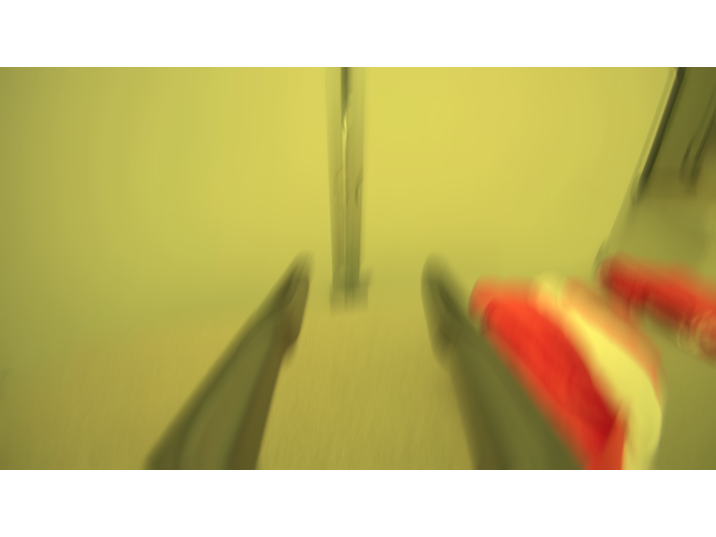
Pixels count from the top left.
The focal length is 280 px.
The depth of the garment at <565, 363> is 8.0in.
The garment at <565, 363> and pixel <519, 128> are 27.2in apart.
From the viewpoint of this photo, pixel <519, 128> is 27.2in away.
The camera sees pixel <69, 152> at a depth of 18.7in.
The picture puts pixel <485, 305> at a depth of 10.6in.
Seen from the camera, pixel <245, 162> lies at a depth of 22.3in.
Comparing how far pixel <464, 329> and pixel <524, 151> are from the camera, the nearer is pixel <464, 329>.
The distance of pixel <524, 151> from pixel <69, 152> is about 40.0in.
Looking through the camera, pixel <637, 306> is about 15.6in away.
